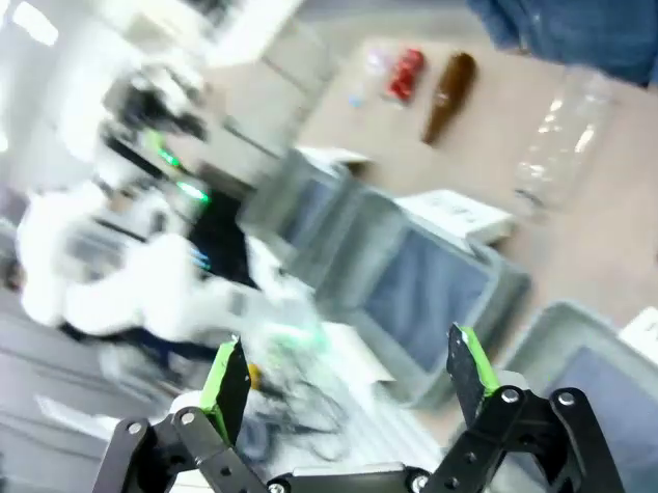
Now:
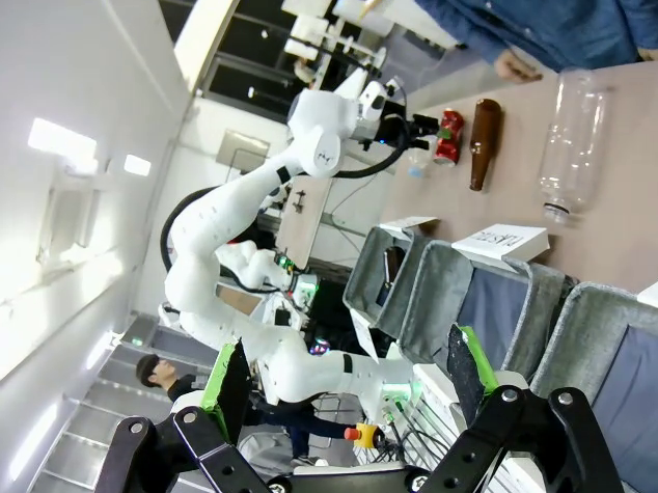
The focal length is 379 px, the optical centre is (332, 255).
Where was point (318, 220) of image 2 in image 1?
[219, 124]
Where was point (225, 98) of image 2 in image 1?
out of view
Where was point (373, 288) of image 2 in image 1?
[277, 216]
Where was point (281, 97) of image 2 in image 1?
out of view
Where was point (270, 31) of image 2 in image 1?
out of view
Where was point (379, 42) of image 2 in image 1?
out of view
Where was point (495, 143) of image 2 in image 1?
[459, 101]
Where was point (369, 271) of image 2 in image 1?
[277, 198]
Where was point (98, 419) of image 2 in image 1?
out of view
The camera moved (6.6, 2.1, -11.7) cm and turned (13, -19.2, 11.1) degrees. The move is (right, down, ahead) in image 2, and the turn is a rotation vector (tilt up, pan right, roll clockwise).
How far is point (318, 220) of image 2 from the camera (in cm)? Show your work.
Same point in image 1: (219, 124)
Lens distortion: too large to triangulate
Estimated depth ~ 203.2 cm
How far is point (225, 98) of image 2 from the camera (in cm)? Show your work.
Same point in image 1: out of view, so can't triangulate
Estimated depth ~ 502.8 cm
